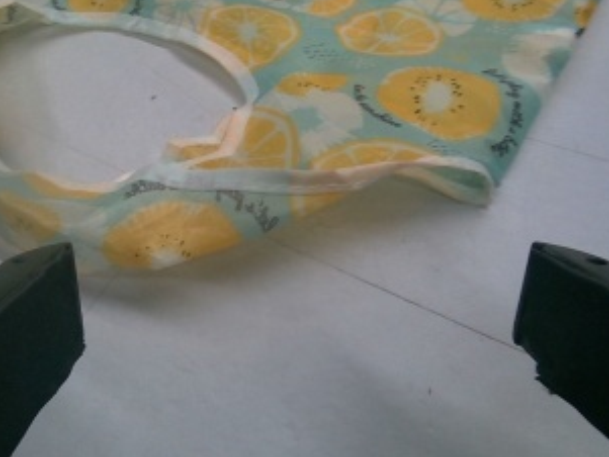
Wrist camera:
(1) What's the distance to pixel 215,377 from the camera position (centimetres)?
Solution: 13.7 cm
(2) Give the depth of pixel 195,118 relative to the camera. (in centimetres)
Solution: 20.0 cm
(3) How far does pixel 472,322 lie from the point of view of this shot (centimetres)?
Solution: 14.7 cm
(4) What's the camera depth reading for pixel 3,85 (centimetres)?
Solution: 21.9 cm
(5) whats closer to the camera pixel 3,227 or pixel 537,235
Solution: Pixel 3,227
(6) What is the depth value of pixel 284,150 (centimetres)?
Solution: 16.2 cm
